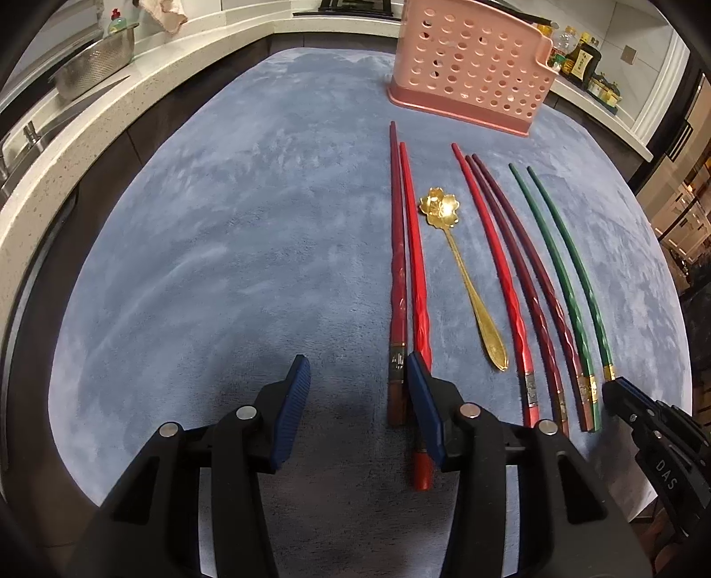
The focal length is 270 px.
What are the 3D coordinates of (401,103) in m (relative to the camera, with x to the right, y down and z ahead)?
(0.049, -0.200, 0.243)

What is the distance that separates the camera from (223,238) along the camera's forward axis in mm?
151

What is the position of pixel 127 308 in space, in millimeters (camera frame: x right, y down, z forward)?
(-142, 12, 125)

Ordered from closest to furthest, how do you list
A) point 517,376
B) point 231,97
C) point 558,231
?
1. point 517,376
2. point 558,231
3. point 231,97

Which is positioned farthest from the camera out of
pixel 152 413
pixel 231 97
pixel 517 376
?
pixel 231 97

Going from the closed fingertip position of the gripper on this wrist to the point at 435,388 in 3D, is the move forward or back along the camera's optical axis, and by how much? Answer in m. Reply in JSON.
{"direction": "back", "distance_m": 0.042}

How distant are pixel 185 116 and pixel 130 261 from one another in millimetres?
310

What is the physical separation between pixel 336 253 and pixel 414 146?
132mm

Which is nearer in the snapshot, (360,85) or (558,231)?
(558,231)

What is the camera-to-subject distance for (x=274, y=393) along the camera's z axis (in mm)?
87

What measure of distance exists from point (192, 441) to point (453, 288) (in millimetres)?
144

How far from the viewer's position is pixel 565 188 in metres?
0.217

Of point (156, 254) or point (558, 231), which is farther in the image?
point (558, 231)

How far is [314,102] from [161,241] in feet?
0.675

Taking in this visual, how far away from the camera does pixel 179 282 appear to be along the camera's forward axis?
13.6cm

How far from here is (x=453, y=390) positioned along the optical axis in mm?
87

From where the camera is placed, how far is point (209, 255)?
0.145m

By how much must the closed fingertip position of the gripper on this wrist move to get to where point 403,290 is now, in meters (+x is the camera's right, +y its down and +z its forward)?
(0.025, -0.034, 0.012)

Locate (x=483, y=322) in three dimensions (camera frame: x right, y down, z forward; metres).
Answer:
(0.070, 0.019, 0.138)

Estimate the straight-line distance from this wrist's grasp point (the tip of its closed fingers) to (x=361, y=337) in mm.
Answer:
12

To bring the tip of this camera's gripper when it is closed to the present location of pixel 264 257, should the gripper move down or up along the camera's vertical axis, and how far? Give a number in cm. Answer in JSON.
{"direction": "up", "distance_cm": 5.2}

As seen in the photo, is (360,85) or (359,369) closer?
(359,369)

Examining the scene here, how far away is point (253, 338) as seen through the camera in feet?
0.416

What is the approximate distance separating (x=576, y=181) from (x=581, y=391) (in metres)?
0.258

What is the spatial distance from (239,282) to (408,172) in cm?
14.0

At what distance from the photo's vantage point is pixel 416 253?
154 millimetres

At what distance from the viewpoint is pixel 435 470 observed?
4.10 inches
